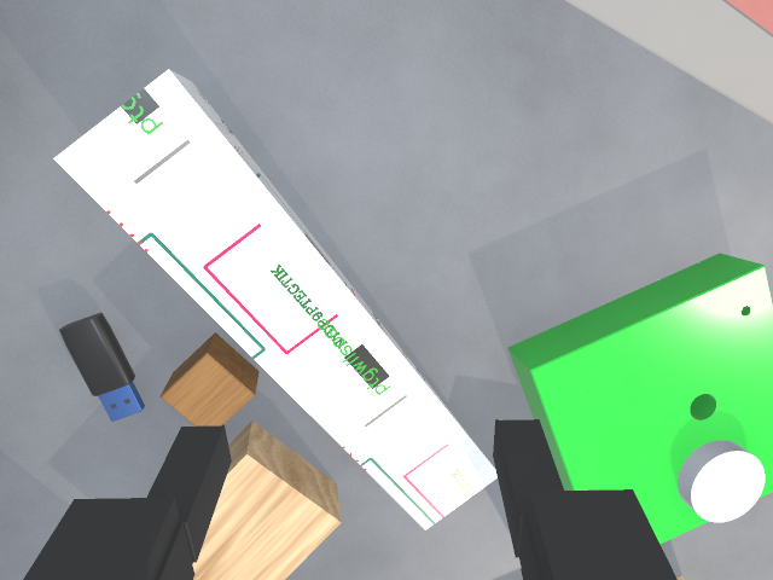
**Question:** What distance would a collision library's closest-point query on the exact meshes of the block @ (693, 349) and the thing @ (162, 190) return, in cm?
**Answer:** ~2.2 centimeters

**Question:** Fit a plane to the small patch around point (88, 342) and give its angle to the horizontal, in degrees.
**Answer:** ~0°

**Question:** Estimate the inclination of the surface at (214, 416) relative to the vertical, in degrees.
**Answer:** ~90°

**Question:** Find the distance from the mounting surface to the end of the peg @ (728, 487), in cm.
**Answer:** ~0.9 centimeters

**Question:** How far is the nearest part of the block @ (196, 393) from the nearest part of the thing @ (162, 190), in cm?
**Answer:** ~0.8 centimeters

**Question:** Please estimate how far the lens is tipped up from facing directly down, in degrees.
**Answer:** ~17°

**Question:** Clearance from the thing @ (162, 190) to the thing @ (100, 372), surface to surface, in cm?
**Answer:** ~3.6 centimeters

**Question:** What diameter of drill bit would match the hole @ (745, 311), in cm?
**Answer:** ~0.4 centimeters

